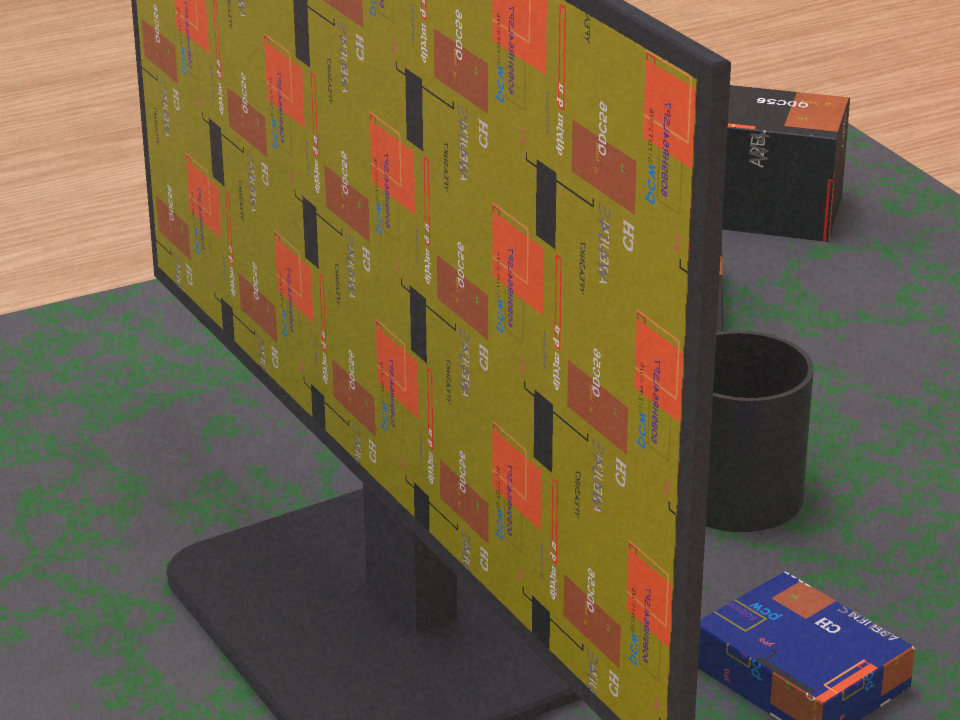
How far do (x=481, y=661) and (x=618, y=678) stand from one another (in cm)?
19.7

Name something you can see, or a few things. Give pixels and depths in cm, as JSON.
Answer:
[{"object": "monitor", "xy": [452, 340], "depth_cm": 108.0}]

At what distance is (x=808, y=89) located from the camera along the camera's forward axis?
11.263ft

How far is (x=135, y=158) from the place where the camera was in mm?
3238

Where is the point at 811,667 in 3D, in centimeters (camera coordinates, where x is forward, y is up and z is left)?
(118.0, -15.5, -16.7)

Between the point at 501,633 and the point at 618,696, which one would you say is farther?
the point at 501,633

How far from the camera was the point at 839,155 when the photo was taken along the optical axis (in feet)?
5.36

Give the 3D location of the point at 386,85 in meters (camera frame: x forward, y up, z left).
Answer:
(1.070, 0.125, 0.043)

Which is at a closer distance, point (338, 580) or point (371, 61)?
point (371, 61)

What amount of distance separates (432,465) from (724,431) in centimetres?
22.8

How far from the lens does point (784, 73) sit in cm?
348.4

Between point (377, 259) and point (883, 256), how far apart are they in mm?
590

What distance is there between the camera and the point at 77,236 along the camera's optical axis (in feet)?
9.96

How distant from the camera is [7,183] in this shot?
124.88 inches

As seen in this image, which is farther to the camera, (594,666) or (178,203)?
(178,203)

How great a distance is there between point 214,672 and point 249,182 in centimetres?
25.8

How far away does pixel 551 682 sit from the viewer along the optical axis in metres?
1.20

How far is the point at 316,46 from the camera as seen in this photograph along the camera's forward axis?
44.26 inches
